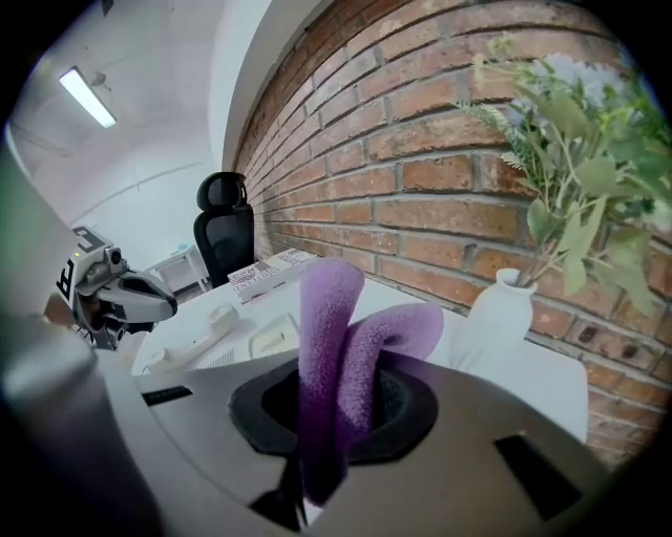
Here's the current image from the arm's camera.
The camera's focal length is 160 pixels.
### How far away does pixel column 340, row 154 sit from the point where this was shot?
approximately 0.303m

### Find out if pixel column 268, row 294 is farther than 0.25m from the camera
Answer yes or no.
yes

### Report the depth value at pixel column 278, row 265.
approximately 0.452m

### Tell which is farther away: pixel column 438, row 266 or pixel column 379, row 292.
pixel column 379, row 292

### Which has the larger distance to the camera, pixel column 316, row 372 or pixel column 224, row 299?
pixel column 224, row 299

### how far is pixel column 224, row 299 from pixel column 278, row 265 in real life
approximately 0.186m

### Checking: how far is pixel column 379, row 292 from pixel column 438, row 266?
approximately 0.129m

